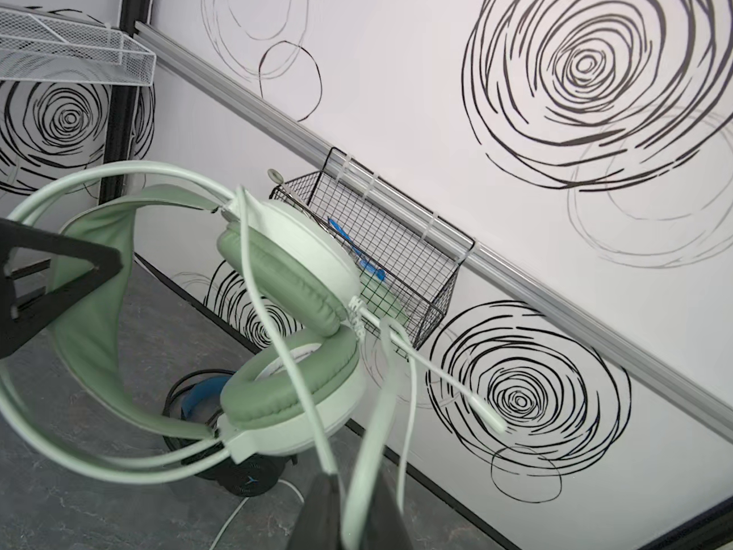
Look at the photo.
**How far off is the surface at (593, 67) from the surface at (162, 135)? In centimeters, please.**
75.0 centimeters

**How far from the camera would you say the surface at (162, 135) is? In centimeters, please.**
75.4 centimeters

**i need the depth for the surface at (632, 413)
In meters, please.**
0.618 meters

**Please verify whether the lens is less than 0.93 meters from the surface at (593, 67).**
yes

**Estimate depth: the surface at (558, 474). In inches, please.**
27.4 inches

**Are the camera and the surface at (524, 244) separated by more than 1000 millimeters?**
no

